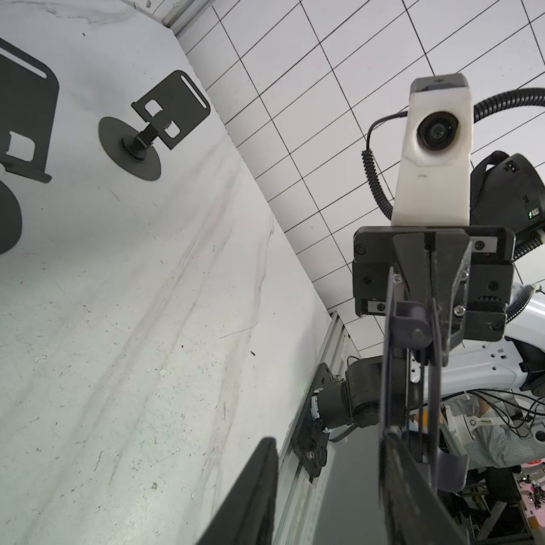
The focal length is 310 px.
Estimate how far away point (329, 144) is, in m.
0.69
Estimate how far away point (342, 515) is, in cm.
6.2
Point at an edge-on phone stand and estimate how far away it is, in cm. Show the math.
Pixel: (181, 103)
Edges: (114, 161), (200, 90)
Span in pixels = sqrt((200 - 114)^2 + (161 - 90)^2) = 112 px
Physical span ≈ 14.0 cm
Distance from the camera = focal length * physical span / span in pixels = 310 * 14.0 / 112 = 38.8 cm
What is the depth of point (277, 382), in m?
0.49
